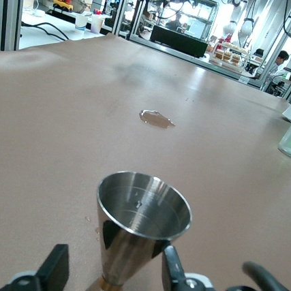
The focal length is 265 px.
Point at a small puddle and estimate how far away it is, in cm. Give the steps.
Pixel: (157, 119)
Edge pixels: (140, 111), (170, 126)
Apparent size = √((170 - 140)² + (126 - 111)²) = 34 px
Actual size ≈ 7.9 cm
Distance from the camera = focal length · actual size / apparent size = 265 · 7.9 / 34 = 61.6 cm
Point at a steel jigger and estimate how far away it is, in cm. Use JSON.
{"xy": [143, 211], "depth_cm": 13.8}
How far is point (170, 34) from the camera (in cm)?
219.5
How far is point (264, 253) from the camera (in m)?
0.316
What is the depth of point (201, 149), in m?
0.532
